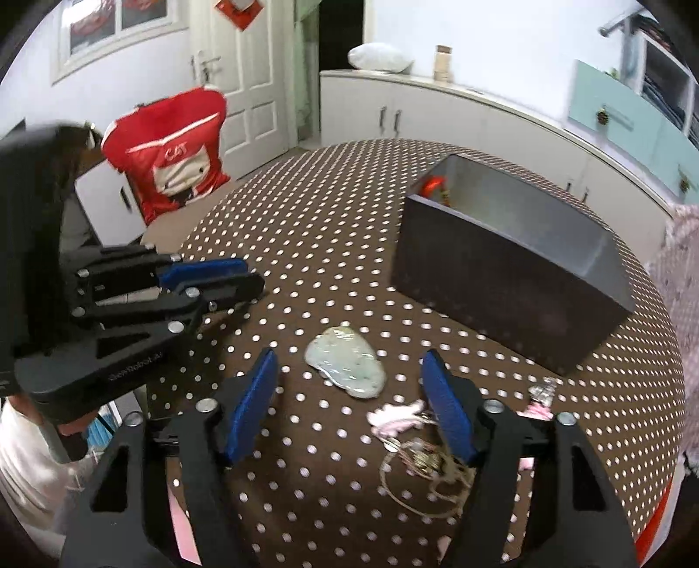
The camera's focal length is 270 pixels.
what is distance of the dark open box at pixel (502, 296) to the camera

It's about 12.3 cm away.

how far between the pale green jade pendant at pixel (344, 367) and the dark open box at pixel (502, 296)

Approximately 8.8 cm.

depth check: the spot at pixel (325, 166) beyond the pale green jade pendant at pixel (344, 367)?

Yes.

How much larger is the depth of the spot at pixel (352, 57) than that of the spot at pixel (241, 313)?

Close to 85.1 cm.

Measure how far the spot at pixel (325, 166) and the spot at pixel (310, 286) are from each other.

Somewhere around 18.6 cm.

Is the spot at pixel (310, 286) more remote from the camera than the spot at pixel (416, 406)?

Yes.

